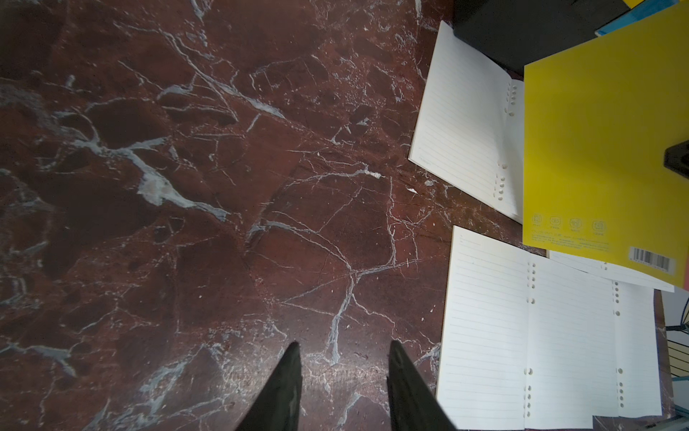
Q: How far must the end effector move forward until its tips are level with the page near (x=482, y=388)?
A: 0.106 meters.
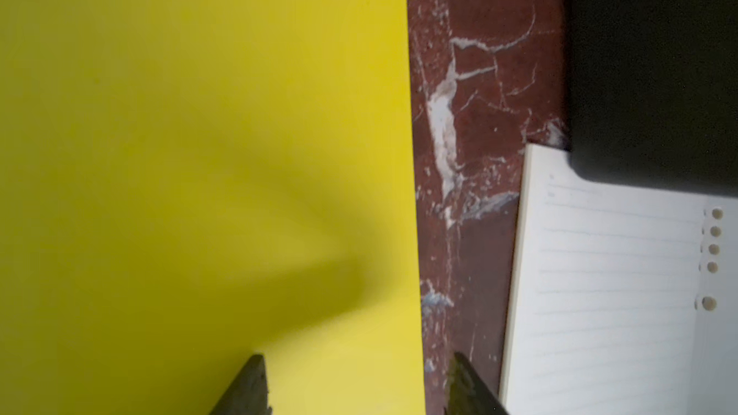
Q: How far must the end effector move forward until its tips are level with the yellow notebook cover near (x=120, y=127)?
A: 0.018 meters.
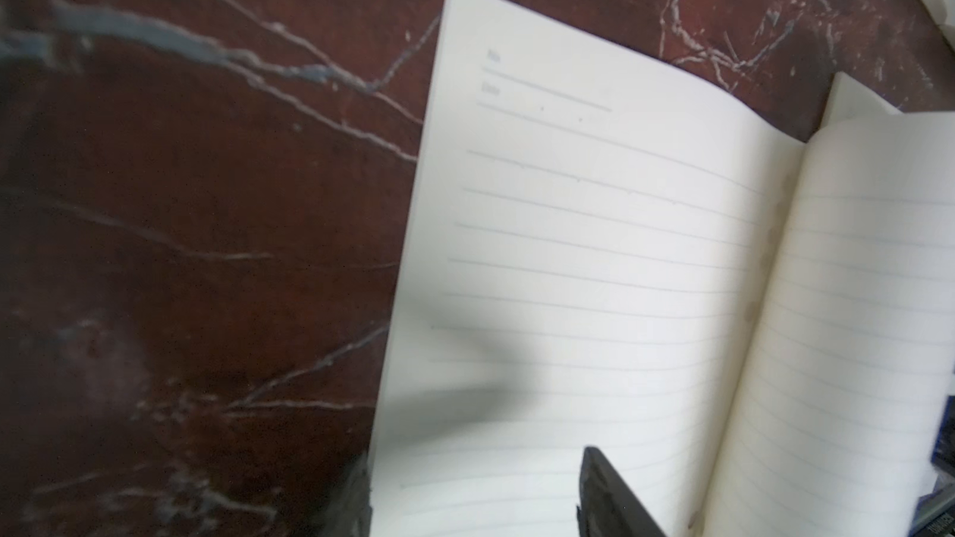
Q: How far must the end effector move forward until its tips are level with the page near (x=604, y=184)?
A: 0.043 meters.
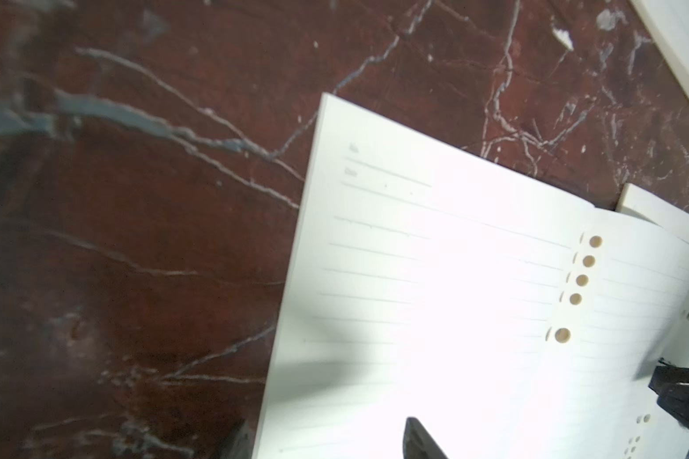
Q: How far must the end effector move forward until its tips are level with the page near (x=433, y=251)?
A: 0.041 meters.
